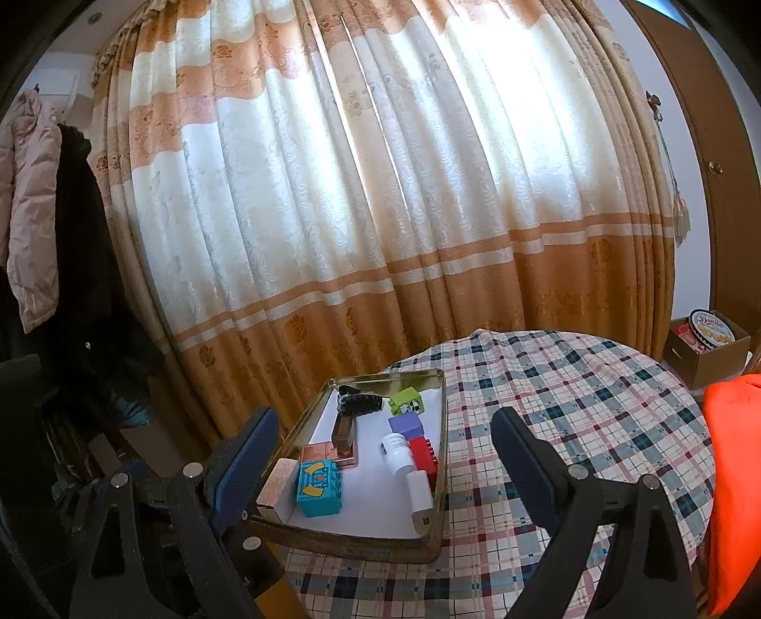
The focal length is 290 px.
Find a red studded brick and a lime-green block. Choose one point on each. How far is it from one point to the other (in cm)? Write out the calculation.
Red studded brick: pixel (423, 452), depth ~ 29.7 cm
Lime-green block: pixel (405, 402), depth ~ 40.0 cm
Offset in the image plane ~ 3.4 cm
Depth offset = 40.0 - 29.7 = 10.3 cm
Straight-line distance = sqrt(offset in the image plane**2 + depth offset**2) = sqrt(3.4**2 + 10.3**2) = 10.8 cm
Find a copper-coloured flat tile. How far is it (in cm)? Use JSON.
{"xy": [327, 452], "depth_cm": 34.8}
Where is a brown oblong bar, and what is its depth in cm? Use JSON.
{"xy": [343, 427], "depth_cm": 37.3}
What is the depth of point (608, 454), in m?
0.229
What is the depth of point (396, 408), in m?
0.401
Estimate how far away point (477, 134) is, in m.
0.552
